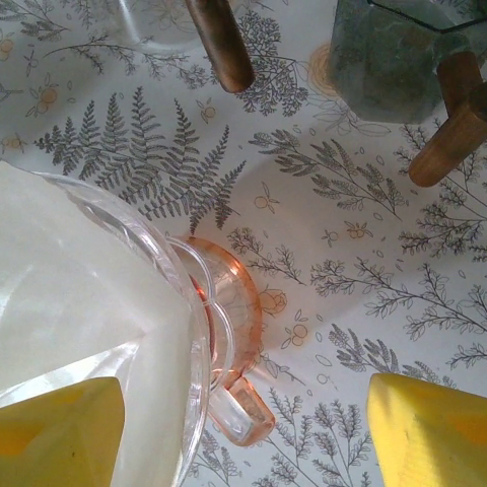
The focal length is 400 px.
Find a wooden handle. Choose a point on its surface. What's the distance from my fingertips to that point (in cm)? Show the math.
Where the fingertips would meet: at (245, 394), depth ~ 9.3 cm
Wooden handle: at (213, 19), depth ~ 20.1 cm
Ahead = object depth - fingertip depth = 20.1 - 9.3 = 10.8 cm
Right of the fingertips ~ -1.5 cm
Down from the fingertips ~ -14.9 cm
Distance = sqrt(ahead**2 + right**2 + down**2) = sqrt(10.8**2 + (-1.5)**2 + (-14.9)**2) = 18.5 cm
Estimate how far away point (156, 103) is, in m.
0.282
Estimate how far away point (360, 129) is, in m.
0.259
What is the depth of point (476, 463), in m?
0.056
